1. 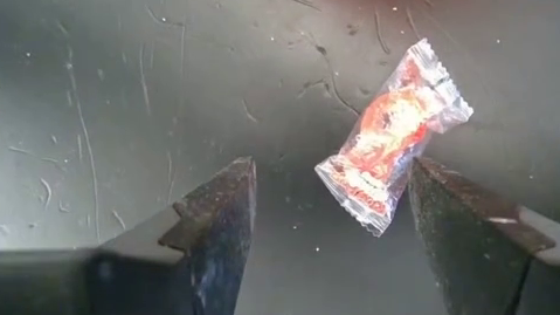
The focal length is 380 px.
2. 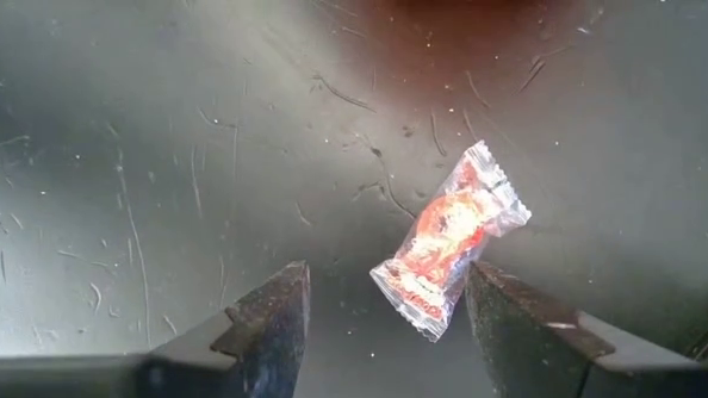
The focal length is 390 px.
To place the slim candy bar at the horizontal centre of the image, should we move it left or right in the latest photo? Left
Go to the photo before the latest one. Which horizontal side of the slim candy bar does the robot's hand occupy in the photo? Left
